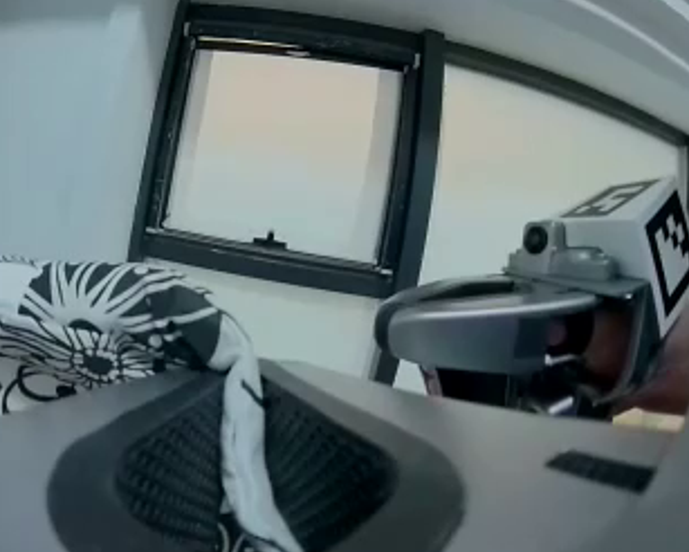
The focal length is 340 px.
[request] Which sits closer to the camera, point [129, 171] or point [398, 414], in this frame?
a. point [398, 414]
b. point [129, 171]
[reply] a. point [398, 414]
[request] How long would a straight line from point [427, 277] to point [398, 414] be?
a. 48in
b. 33in
[reply] a. 48in
[request] Checking: how far is point [508, 281] from my camera right now?
a. 9in
b. 5in
[reply] a. 9in
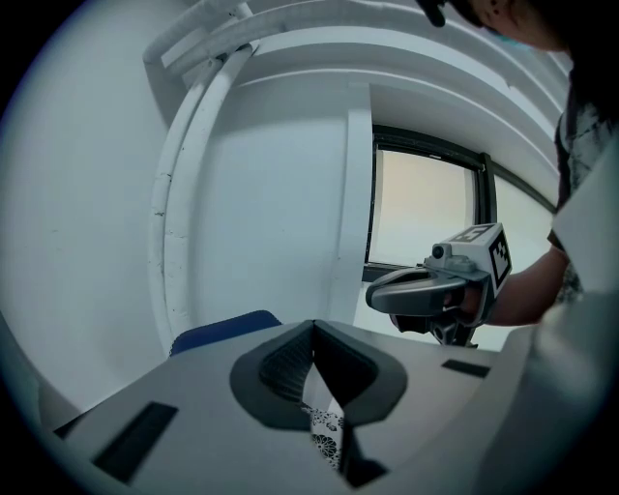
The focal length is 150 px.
[request] Which sits closer to the camera, point [439, 273] or point [374, 247], in this frame?
a. point [374, 247]
b. point [439, 273]
[reply] b. point [439, 273]
[request] How long would a straight line from point [338, 276] to point [439, 273] be?
a. 14in
b. 7in
[reply] a. 14in
[request] Checking: how far is point [318, 255] from my camera right now?
a. 21in
b. 91in
c. 43in
d. 191in
[reply] a. 21in
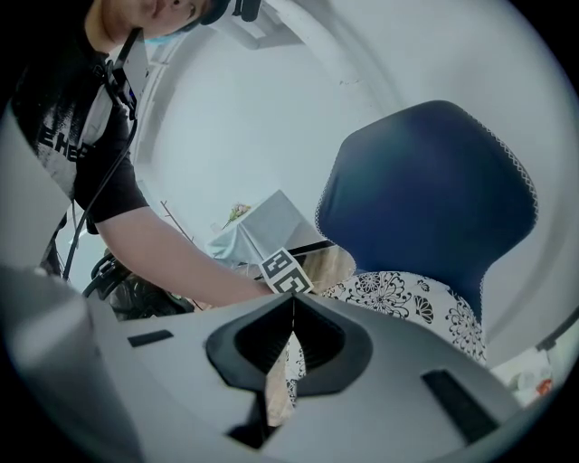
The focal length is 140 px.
[request] Which sits closer to the camera, point [374, 276] or point [277, 257], in this frame?
a. point [374, 276]
b. point [277, 257]
[reply] b. point [277, 257]
[request] How long would a straight line from point [244, 131] to point [365, 166] be?
a. 82in
b. 49in
c. 137in
[reply] b. 49in
[request] Checking: how far is point [340, 207] from my camera right now?
a. 14in
b. 7in
[reply] a. 14in
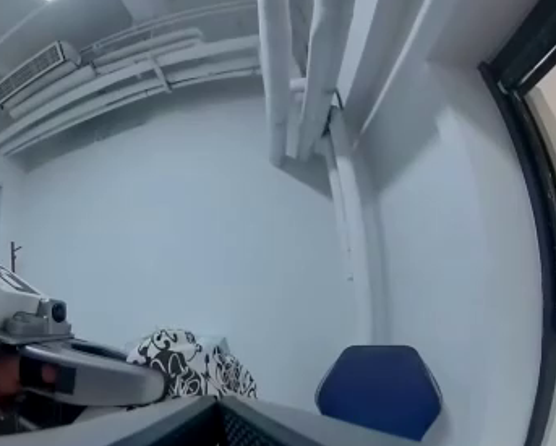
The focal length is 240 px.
[request] How long would a straight line from point [85, 242] to point [130, 193] be?
a. 38in
b. 24in
[reply] b. 24in
[request] Checking: how far is point [430, 297] from my camera right now?
a. 38in
b. 22in
[reply] a. 38in
